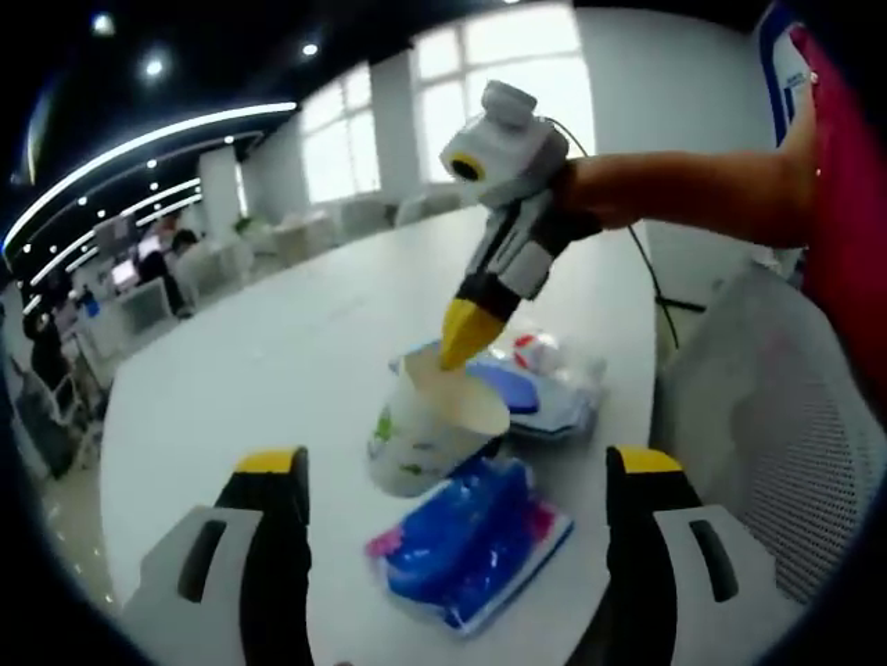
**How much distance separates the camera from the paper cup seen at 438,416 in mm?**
139 millimeters.

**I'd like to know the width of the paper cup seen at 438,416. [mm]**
55 millimeters.

